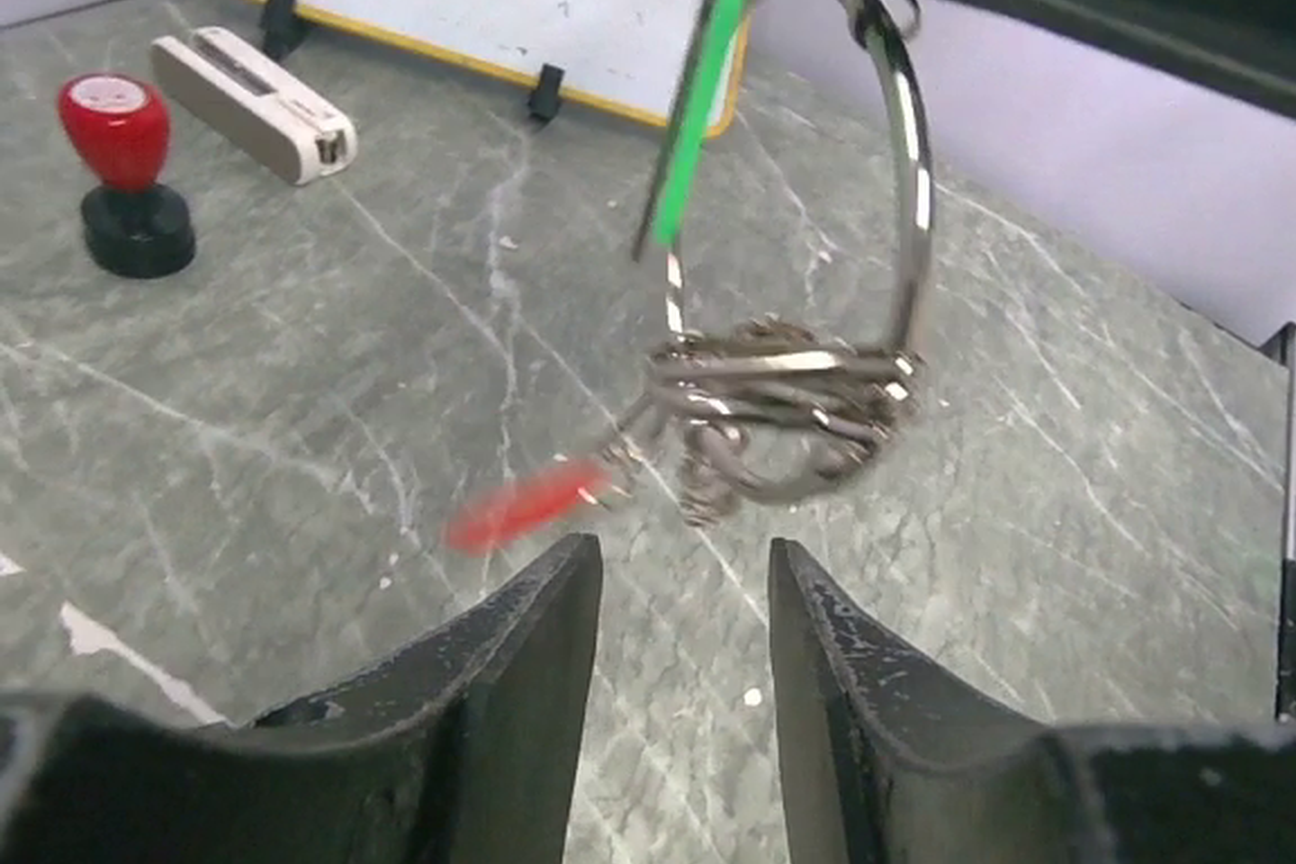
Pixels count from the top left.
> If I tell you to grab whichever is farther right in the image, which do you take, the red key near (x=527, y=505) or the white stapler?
the red key
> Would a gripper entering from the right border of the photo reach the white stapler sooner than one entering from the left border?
no
